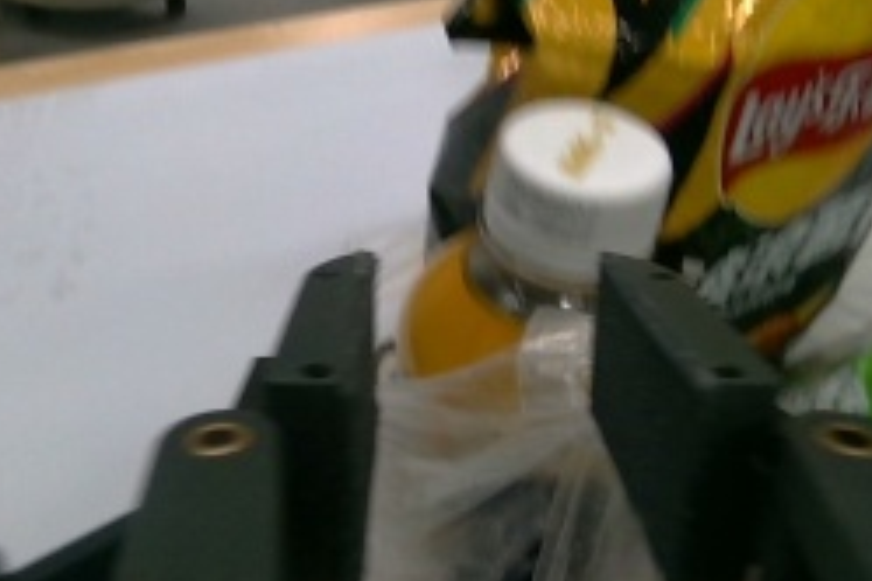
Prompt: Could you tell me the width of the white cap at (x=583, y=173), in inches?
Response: about 1.2 inches

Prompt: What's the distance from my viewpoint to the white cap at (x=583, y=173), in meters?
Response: about 0.126 meters

